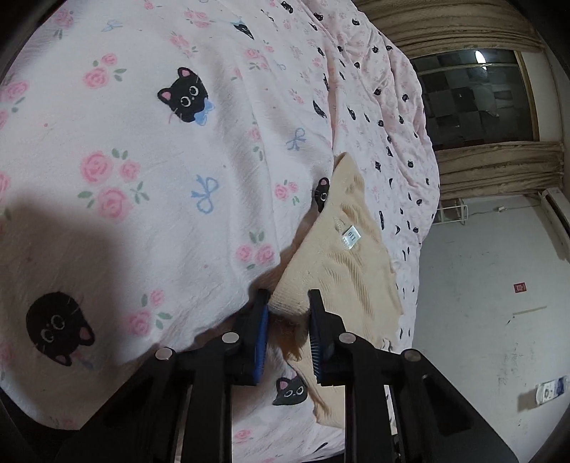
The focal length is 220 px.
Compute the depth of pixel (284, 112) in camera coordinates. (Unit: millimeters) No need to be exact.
Approximately 139mm
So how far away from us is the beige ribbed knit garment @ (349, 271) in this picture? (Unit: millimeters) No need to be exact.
Approximately 184mm
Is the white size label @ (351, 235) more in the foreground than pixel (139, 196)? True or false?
False
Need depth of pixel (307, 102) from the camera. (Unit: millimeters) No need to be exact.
Approximately 201mm
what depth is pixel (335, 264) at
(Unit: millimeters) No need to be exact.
Approximately 167mm
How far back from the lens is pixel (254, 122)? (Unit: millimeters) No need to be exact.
Approximately 109mm
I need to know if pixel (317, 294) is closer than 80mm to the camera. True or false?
False
